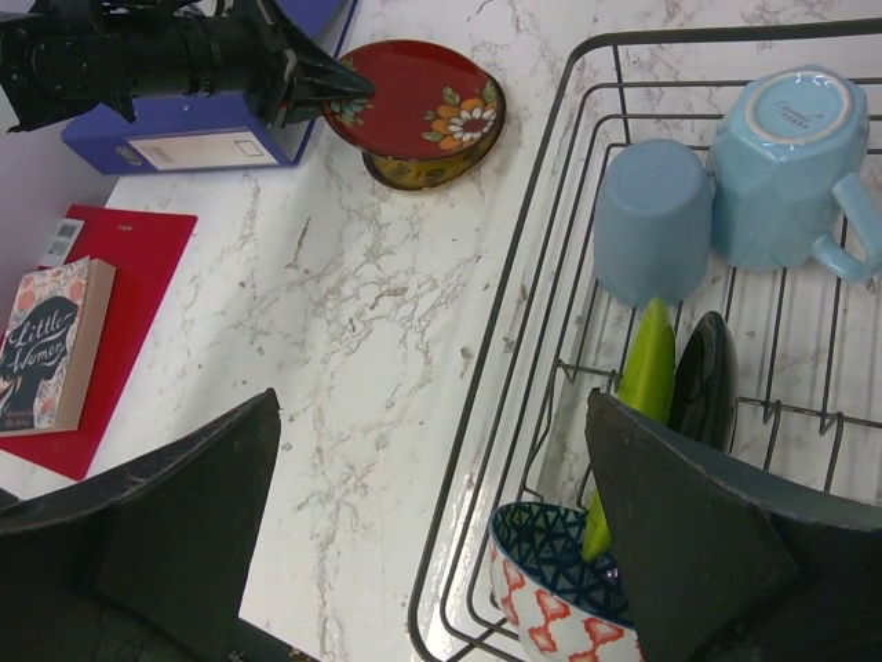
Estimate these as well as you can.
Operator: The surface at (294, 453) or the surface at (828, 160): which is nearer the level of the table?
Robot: surface at (294, 453)
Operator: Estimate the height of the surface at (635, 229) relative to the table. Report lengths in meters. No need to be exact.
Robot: 0.12
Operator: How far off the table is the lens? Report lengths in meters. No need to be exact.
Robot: 0.40
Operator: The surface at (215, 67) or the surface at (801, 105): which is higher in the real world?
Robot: surface at (215, 67)
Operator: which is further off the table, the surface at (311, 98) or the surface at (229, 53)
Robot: surface at (229, 53)
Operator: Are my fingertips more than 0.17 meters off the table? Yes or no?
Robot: Yes.
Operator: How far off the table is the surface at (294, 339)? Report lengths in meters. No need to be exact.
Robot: 0.00
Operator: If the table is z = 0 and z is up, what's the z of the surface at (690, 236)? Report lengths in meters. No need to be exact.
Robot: 0.10
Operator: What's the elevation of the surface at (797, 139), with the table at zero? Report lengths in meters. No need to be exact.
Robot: 0.13
